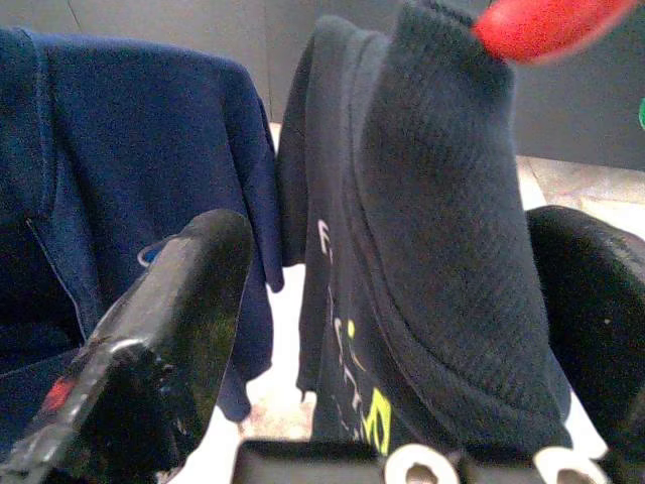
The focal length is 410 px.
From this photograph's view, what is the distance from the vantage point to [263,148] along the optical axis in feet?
0.95

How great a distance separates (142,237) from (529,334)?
0.26 meters

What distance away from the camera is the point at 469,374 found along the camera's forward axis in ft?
0.22

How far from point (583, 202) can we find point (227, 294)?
1.42 m

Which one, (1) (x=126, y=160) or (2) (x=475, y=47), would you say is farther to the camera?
(1) (x=126, y=160)

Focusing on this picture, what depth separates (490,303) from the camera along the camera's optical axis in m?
0.06

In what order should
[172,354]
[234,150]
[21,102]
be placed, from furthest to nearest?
[234,150]
[21,102]
[172,354]

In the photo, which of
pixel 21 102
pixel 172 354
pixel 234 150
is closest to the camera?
pixel 172 354

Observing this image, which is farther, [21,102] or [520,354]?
[21,102]

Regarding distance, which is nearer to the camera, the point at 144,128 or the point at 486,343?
the point at 486,343

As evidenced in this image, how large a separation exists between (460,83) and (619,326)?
0.154ft

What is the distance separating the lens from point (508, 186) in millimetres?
63

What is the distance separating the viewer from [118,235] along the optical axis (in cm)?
25.8

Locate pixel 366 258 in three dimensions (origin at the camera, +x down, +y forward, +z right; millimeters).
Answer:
(5, 82, 9)

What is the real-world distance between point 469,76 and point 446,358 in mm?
45

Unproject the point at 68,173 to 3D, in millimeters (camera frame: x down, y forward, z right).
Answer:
(-34, 230, -145)

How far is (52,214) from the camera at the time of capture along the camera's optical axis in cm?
22.8

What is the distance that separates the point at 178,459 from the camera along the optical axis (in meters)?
0.07

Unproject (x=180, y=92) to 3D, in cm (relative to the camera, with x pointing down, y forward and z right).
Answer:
(-8.6, 24.7, -8.6)

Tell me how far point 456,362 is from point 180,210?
244mm

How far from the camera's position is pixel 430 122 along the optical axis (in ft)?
0.20

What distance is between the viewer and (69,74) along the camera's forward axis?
0.22 m
